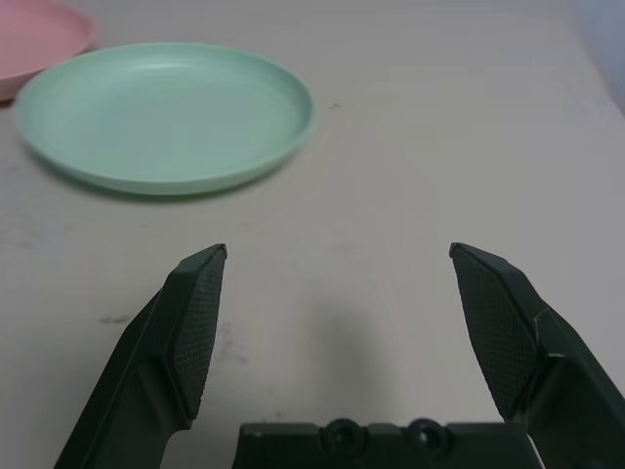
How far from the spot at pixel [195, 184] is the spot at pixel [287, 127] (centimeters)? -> 10 centimeters
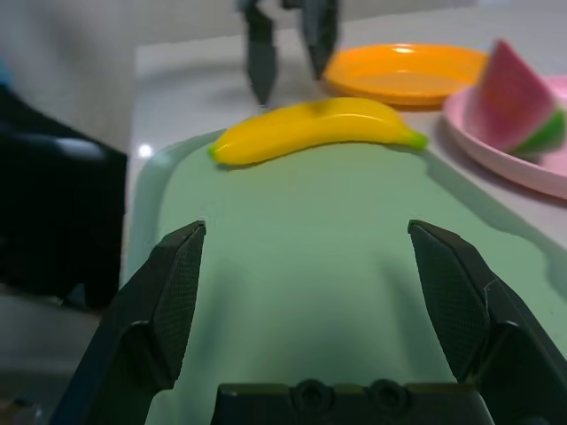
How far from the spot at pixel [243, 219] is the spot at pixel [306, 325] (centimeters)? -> 8 centimeters
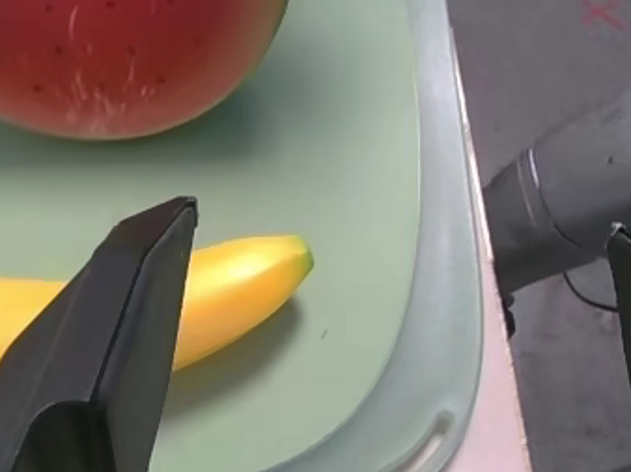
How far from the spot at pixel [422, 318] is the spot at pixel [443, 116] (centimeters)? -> 8 centimeters
